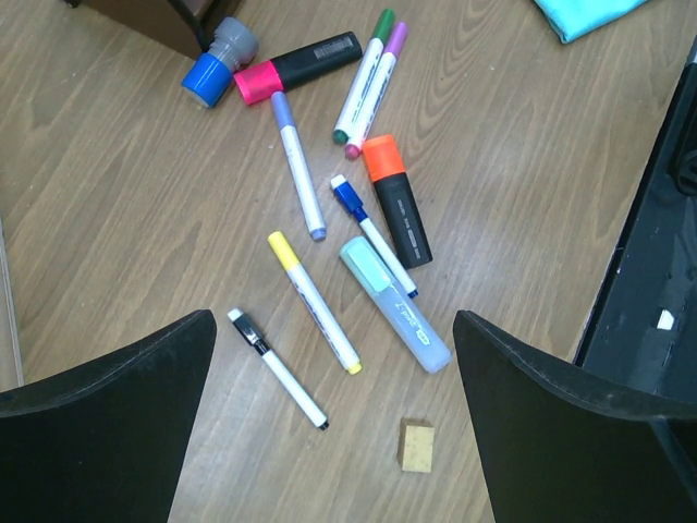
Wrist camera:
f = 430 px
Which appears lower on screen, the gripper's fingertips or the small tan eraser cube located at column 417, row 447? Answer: the small tan eraser cube located at column 417, row 447
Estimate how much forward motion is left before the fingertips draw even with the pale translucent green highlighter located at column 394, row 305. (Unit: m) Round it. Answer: ~0.10 meters
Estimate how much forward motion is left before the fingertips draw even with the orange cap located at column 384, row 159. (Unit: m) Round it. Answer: ~0.19 meters
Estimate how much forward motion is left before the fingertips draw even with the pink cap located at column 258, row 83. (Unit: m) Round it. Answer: ~0.24 meters
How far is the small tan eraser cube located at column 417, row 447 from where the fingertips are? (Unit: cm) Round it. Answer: ~20 centimeters
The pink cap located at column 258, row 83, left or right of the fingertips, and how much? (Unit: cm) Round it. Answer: left 7 centimeters
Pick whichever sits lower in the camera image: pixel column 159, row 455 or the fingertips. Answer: pixel column 159, row 455
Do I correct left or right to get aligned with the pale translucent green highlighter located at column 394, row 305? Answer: right
